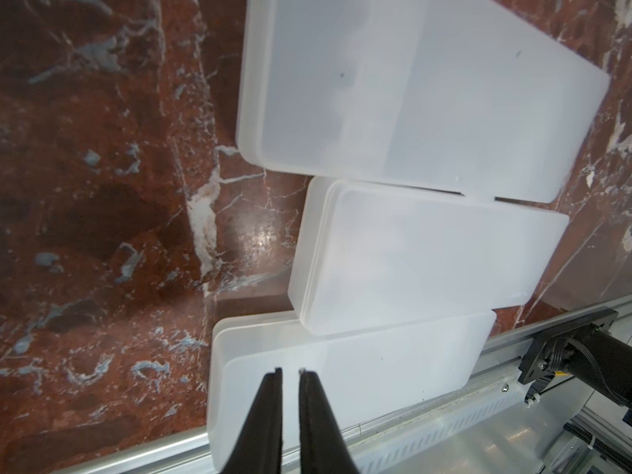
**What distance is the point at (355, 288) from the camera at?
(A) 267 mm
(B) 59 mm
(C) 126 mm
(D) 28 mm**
C

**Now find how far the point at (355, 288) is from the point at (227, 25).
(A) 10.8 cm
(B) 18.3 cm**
A

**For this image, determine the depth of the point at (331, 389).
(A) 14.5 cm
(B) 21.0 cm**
A

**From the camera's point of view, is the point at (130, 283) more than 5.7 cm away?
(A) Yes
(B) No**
A

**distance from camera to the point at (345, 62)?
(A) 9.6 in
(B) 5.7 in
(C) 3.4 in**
C

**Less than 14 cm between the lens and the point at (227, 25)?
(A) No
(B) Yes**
B

